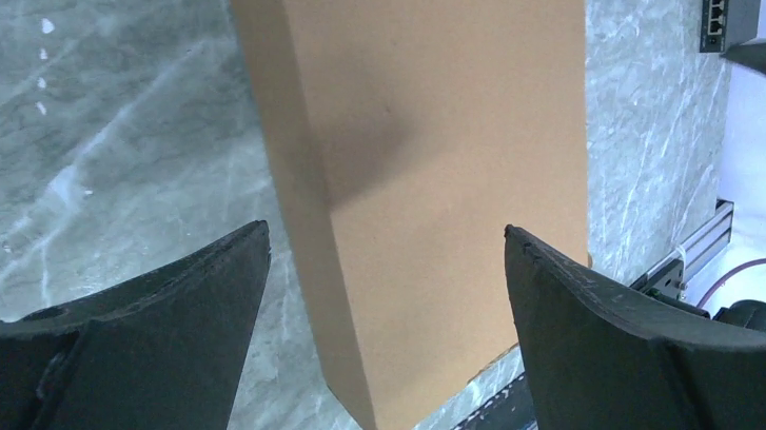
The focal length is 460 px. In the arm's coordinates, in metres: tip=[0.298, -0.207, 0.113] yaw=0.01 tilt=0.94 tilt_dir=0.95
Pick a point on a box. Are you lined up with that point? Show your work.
Box: pixel (410, 23)
Where the gripper would land if it went straight down: (318, 206)
Offset right in the picture ≈ 0.038 m
Offset up in the picture ≈ 0.074 m
Picture right, in the arm's axes = (cos(yaw), sin(yaw)) = (cos(0.01), sin(0.01)) = (1.000, 0.010)
Picture up, in the arm's axes = (-sin(yaw), cos(yaw)) = (-0.010, 1.000)
Move = offset right × picture right + offset up × picture up = 0.038 × (1.000, 0.010) + 0.074 × (-0.010, 1.000) = (0.037, 0.074) m
New position = tip + move = (0.298, -0.207) + (0.037, 0.074) = (0.335, -0.133) m
Length of the move = √(0.037² + 0.074²) = 0.083 m
Lined up (within 0.02 m)? 0.083 ≥ 0.02, so no
